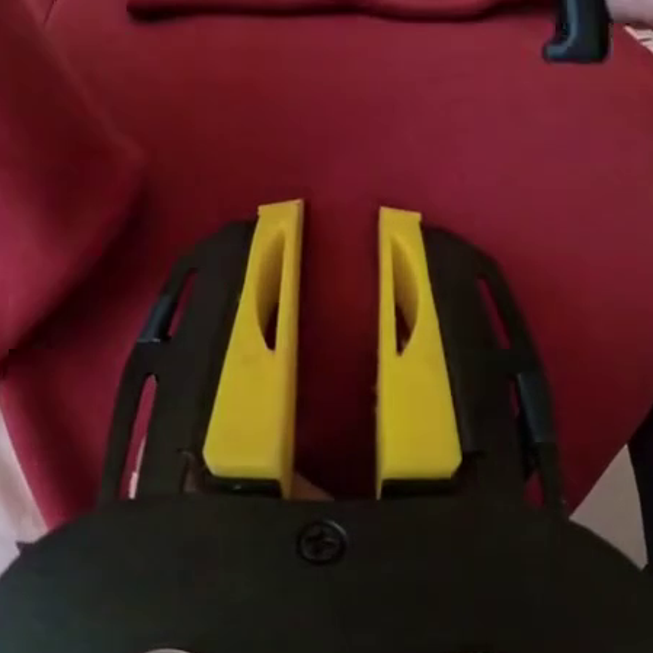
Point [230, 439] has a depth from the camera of 7 centimeters.
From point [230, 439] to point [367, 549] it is 3 centimeters.
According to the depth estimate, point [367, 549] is 5 centimeters from the camera.
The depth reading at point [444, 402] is 8 centimeters.
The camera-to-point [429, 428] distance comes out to 7 centimeters.
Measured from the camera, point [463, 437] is 7 centimeters away.
